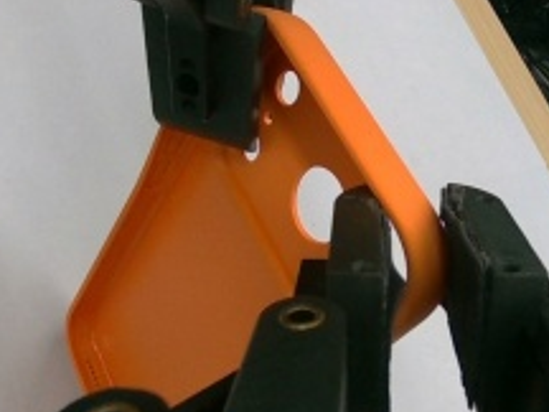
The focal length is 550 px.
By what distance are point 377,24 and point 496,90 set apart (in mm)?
118

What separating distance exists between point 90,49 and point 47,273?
0.112 metres

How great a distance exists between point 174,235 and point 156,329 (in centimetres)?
3.3

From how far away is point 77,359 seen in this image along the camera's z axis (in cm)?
20.0

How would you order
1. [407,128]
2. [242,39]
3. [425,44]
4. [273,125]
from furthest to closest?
[425,44], [407,128], [273,125], [242,39]

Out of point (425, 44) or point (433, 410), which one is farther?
point (425, 44)

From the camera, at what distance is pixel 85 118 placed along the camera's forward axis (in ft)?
0.848

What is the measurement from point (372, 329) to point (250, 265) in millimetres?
62

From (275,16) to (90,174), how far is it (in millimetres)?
165

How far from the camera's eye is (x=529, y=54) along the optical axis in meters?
1.827

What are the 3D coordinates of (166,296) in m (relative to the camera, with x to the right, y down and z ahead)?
(-0.030, 0.026, 0.169)

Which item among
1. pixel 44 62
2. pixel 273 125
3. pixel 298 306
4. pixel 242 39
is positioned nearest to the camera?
pixel 298 306

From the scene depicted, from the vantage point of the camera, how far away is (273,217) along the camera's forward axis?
122mm

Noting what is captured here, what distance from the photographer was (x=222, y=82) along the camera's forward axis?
0.102m

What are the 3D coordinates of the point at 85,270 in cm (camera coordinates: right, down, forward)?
(-7.1, 2.5, 22.8)

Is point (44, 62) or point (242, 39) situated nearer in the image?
point (242, 39)

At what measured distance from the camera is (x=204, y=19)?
0.345ft

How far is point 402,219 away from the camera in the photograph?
85 mm

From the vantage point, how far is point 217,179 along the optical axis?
138 mm

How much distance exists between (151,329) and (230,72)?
0.101m

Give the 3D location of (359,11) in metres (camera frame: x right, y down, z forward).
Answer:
(0.061, -0.139, 0.388)

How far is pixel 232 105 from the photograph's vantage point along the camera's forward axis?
10.4cm
